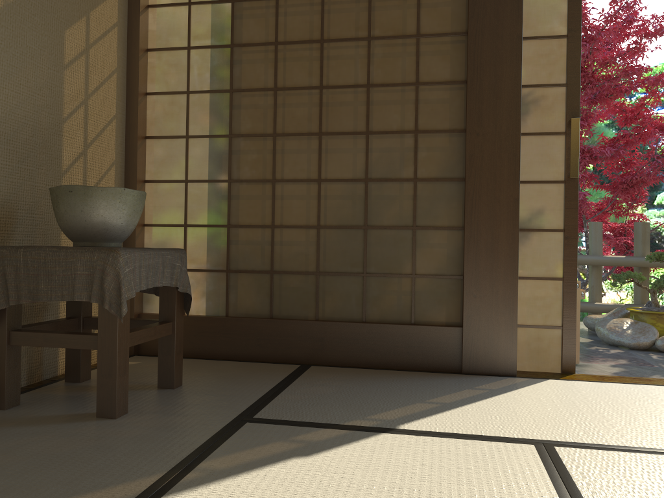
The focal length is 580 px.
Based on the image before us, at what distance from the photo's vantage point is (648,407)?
7.44 feet

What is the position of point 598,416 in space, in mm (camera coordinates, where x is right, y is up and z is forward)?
(984, -620, 2127)

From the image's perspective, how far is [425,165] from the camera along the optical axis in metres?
2.99

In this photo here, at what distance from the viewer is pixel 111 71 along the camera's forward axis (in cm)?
307

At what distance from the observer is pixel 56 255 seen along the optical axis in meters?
2.02

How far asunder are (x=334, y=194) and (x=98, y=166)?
123 cm

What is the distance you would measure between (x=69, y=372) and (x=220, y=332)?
2.74 feet

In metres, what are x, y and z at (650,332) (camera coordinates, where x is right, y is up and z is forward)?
(2.40, -0.63, 4.33)

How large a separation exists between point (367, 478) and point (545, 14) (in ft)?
8.36

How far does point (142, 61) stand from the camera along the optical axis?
10.6ft

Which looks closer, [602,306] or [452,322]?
[452,322]

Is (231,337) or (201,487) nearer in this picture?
(201,487)

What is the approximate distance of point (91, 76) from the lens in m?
2.89

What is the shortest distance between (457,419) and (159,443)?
3.35ft

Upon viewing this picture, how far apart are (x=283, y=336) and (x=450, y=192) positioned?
3.80 ft

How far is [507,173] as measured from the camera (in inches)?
111

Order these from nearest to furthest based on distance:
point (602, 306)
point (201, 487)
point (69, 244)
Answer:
point (201, 487) → point (69, 244) → point (602, 306)

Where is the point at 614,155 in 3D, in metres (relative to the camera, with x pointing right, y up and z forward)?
(2.80, 0.92, 5.70)

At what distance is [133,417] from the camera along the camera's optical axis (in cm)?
201

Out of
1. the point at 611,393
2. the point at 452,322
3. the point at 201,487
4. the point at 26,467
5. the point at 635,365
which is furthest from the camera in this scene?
the point at 635,365

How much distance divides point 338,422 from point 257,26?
221cm

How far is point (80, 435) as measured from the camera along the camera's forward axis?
1810 millimetres

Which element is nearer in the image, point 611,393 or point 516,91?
point 611,393
